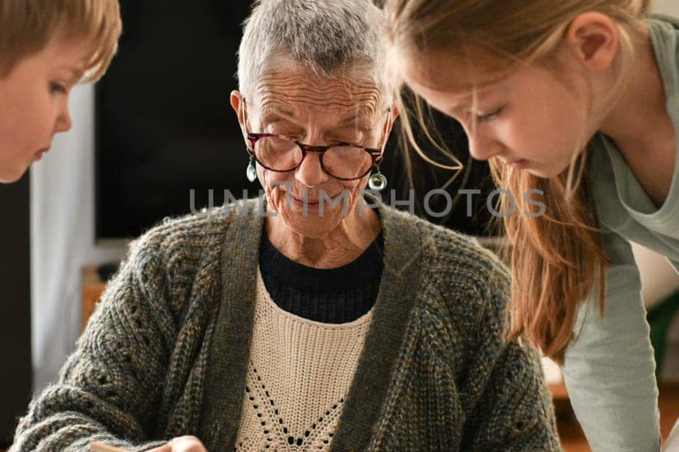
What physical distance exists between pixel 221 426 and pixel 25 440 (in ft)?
0.71

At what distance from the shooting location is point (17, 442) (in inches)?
49.3

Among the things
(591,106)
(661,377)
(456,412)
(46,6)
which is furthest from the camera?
(661,377)

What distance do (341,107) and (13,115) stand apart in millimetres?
485

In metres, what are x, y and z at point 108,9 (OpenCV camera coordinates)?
(-0.19, -0.18, 0.94)

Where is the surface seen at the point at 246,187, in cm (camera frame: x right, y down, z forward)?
(-28, -12, 344)

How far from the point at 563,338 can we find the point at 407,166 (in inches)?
9.9

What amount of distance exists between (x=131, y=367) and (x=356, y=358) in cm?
26

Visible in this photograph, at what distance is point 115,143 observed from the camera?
3.44 metres

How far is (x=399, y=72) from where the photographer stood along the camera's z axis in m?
1.02

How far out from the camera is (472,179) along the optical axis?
11.0 ft

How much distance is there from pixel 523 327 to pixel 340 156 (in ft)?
0.95

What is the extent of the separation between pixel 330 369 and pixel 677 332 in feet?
8.53

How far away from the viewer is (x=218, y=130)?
3433 mm

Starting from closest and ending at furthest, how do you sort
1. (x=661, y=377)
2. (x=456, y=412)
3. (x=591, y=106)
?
(x=591, y=106) < (x=456, y=412) < (x=661, y=377)

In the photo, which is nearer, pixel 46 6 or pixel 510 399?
pixel 46 6

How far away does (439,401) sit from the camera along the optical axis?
50.8 inches

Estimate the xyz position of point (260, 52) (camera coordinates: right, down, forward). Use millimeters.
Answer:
(-93, -206, 1330)

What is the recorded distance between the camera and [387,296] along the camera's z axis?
1328 millimetres

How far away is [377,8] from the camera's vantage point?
1.34 meters

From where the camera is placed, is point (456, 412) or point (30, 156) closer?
point (30, 156)

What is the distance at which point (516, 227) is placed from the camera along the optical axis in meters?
1.23
